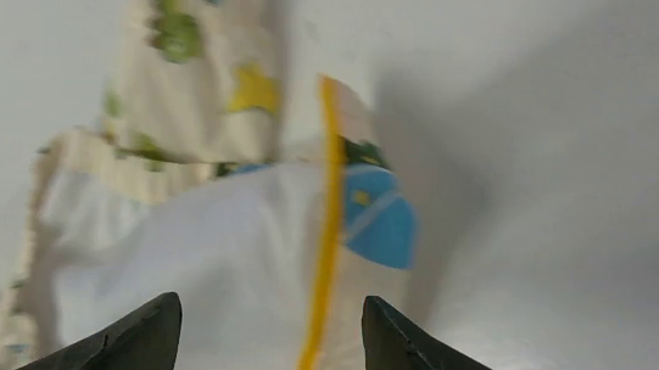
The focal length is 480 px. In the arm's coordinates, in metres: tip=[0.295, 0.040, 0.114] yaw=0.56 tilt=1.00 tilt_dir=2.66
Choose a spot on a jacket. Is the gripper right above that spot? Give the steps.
Jacket: at (227, 251)
Where the gripper would land: (344, 291)
Error right in the picture: about -0.048 m
Error up in the picture: about 0.014 m
Picture right, in the arm's axes = (cos(yaw), sin(yaw)) = (cos(0.56), sin(0.56)) = (0.847, 0.531)
Picture up, in the arm's axes = (-sin(yaw), cos(yaw)) = (-0.531, 0.847)
Move = error right * picture right + error up * picture up = -0.048 * (0.847, 0.531) + 0.014 * (-0.531, 0.847) = (-0.048, -0.014) m
Goal = tip + move = (0.295, 0.040) + (-0.048, -0.014) = (0.247, 0.026) m
Distance to move = sqrt((-0.048)^2 + (-0.014)^2) = 0.050 m
Lined up (within 0.02 m)? 0.050 >= 0.02, so no
